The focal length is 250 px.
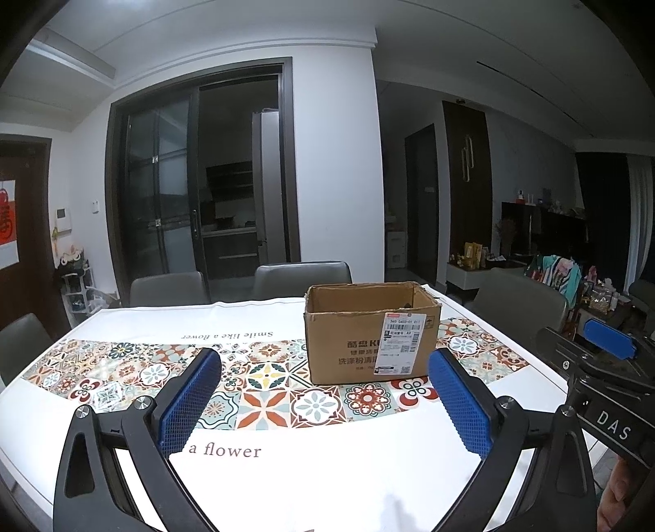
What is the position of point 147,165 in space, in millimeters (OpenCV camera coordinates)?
(-1369, -869, 1444)

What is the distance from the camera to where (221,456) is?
27.5 cm

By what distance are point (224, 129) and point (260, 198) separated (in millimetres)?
1994

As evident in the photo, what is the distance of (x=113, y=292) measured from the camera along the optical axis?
1.542m

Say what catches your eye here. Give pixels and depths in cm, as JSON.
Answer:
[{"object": "desk", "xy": [328, 471], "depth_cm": 26.2}, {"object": "open cardboard box", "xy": [371, 332], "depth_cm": 40.3}]

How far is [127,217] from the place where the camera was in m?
1.534

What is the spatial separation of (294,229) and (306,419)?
1399mm

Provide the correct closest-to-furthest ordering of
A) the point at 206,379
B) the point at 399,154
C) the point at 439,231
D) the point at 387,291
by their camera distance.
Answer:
1. the point at 206,379
2. the point at 387,291
3. the point at 439,231
4. the point at 399,154

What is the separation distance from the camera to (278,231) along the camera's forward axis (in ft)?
5.719

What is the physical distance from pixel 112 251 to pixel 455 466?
2291 millimetres

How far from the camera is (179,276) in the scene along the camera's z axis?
0.891 meters

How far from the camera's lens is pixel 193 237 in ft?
5.357

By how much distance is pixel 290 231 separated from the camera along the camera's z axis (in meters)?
1.639

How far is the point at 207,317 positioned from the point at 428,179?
3.142m

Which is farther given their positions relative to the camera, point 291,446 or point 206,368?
point 291,446

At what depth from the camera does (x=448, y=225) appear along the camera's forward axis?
259.2 centimetres

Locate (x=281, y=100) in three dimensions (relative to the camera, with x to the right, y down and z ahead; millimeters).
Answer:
(-290, -1207, 1386)

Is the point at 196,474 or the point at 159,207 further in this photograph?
the point at 159,207
